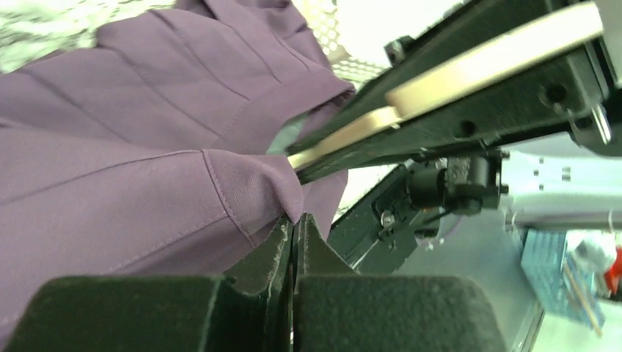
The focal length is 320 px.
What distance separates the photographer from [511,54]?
0.109 m

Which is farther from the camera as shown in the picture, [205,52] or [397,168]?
[397,168]

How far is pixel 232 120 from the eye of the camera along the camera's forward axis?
30.1 cm

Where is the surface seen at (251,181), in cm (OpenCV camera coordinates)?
(-3.3, 0.1, 16.8)

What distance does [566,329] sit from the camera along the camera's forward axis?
790 millimetres

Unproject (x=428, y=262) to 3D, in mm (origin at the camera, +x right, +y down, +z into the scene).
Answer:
(197, 142, 545)

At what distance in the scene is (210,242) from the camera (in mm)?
193

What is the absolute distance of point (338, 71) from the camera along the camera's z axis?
416 mm

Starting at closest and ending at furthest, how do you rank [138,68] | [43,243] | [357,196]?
[43,243]
[138,68]
[357,196]

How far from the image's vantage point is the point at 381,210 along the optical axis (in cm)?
47.7

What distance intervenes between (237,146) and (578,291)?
2.700 ft

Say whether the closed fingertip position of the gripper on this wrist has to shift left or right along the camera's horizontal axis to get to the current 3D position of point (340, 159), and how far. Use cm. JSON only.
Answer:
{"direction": "right", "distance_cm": 2.0}

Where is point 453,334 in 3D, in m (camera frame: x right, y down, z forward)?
(0.013, 0.015, 0.030)

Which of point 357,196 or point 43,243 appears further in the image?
point 357,196

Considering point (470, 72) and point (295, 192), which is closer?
point (470, 72)

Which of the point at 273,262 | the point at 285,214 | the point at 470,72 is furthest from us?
the point at 285,214

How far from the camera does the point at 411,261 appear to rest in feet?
1.698

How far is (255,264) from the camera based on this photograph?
0.085 metres

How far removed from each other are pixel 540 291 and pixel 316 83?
782 mm

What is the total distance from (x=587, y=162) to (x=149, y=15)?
0.494 m

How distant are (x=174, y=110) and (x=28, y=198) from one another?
122 mm

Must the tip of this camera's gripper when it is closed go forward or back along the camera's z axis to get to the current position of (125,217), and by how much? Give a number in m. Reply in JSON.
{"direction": "forward", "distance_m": 0.045}

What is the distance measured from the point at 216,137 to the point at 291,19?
6.80 inches

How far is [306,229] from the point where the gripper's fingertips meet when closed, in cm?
3.2

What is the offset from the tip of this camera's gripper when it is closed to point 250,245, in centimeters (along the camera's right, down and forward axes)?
(-3.1, 2.1, 4.3)

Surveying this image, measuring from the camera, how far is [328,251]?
0.313 feet

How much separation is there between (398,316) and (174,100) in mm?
288
